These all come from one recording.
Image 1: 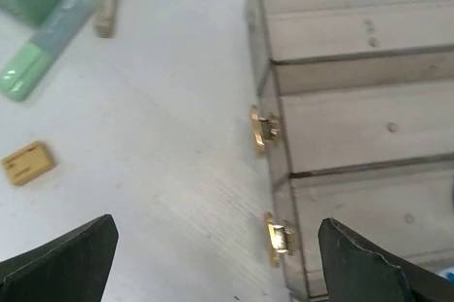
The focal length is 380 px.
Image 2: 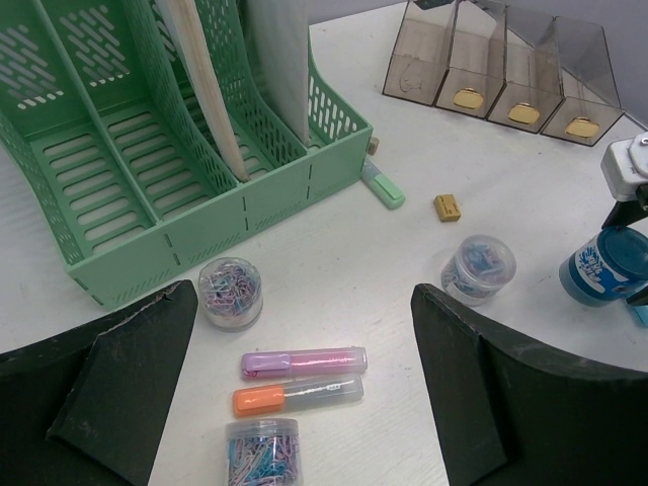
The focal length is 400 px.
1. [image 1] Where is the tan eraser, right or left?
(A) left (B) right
A
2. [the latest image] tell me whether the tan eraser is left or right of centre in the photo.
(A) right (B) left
A
